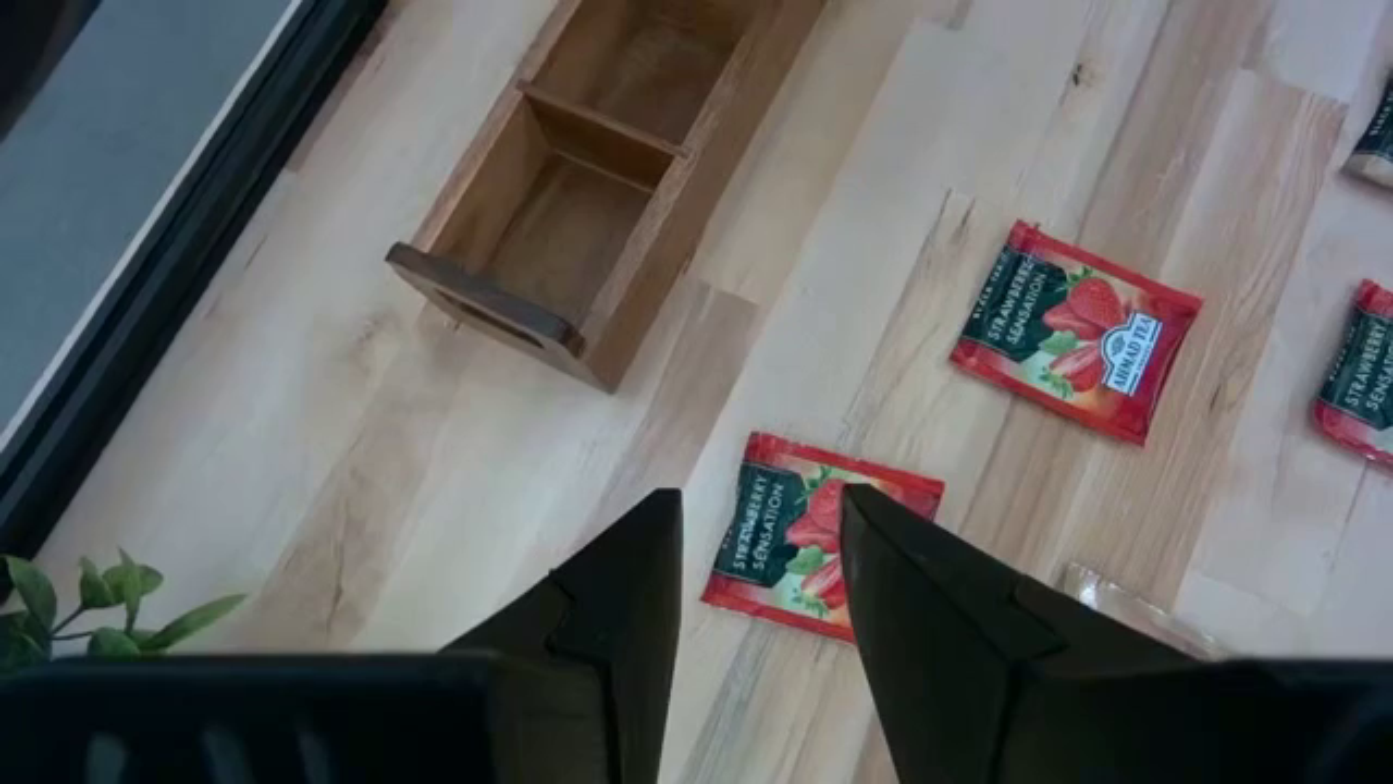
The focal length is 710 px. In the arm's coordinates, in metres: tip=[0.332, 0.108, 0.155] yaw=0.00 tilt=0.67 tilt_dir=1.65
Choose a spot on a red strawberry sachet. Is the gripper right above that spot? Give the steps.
Red strawberry sachet: pixel (817, 534)
Going straight down, the gripper lands at: (756, 584)
Offset right in the image: about 0.022 m
Offset up in the image: about 0.017 m
Image right, in the arm's axes = (cos(yaw), sin(yaw)) = (cos(0.00), sin(0.00)) = (1.000, 0.000)
Image up, in the arm's axes = (-sin(yaw), cos(yaw)) = (0.000, 1.000)
Move = offset right * image right + offset up * image up = 0.022 * (1.000, 0.000) + 0.017 * (0.000, 1.000) = (0.022, 0.017) m
Goal = tip + move = (0.332, 0.108) + (0.022, 0.017) = (0.354, 0.125) m
Distance to move = sqrt(0.022^2 + 0.017^2) = 0.028 m
Lined up (within 0.02 m)? 0.028 >= 0.02, so no
